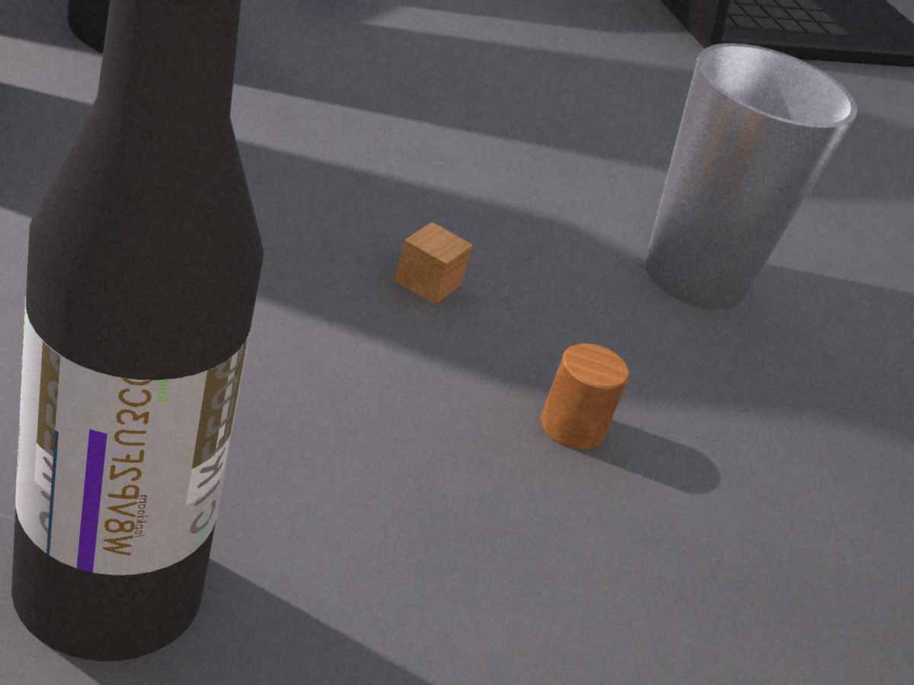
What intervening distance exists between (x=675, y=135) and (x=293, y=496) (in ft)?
1.299

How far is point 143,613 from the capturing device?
401 millimetres

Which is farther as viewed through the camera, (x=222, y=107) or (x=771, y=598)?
(x=771, y=598)

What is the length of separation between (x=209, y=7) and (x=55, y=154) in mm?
345

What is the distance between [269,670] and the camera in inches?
16.59

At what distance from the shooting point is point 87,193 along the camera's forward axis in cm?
32.1

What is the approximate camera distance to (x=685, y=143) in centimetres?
61.0

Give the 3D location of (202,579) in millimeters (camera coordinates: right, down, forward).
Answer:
(-80, 75, 421)

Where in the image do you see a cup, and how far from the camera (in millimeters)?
(741, 169), 591 millimeters

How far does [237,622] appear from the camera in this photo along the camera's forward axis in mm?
433

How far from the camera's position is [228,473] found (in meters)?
0.484

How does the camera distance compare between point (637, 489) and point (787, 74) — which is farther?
point (787, 74)

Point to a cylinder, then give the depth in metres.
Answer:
(584, 396), 0.524 metres

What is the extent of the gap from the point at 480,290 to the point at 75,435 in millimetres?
286

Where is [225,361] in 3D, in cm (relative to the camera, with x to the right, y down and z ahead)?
(-6.1, 0.5, 35.5)

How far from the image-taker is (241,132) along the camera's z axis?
671 mm

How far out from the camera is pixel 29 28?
703mm

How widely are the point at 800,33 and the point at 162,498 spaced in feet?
2.265

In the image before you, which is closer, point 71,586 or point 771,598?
point 71,586
